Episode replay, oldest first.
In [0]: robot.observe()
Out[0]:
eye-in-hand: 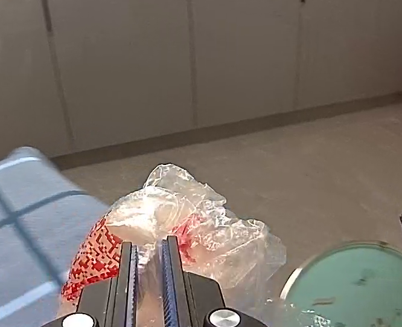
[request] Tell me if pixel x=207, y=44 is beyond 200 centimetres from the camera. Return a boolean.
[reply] False
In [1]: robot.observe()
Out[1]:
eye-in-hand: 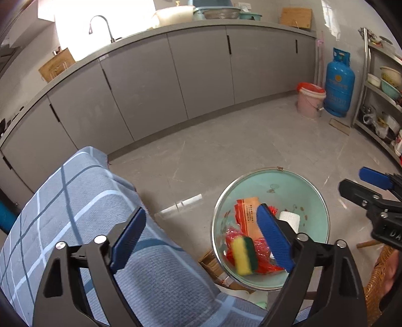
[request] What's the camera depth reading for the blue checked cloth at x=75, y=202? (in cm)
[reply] 18.8 centimetres
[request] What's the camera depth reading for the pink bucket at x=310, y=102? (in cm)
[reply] 95.3 centimetres
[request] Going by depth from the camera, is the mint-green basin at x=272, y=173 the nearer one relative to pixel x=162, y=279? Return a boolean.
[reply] False
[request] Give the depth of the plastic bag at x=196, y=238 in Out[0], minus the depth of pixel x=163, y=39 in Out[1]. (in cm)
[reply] -55.4 centimetres
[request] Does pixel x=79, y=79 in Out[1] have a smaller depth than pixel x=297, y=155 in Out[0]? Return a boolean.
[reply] True
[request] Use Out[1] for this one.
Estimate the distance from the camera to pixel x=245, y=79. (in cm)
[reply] 107.1 centimetres
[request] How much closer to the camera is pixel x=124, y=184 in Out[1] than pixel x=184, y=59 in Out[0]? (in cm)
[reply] 87.3 centimetres
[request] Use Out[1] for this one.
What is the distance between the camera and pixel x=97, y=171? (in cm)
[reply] 24.2 centimetres
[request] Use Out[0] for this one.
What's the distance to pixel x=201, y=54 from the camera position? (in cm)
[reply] 115.7 centimetres
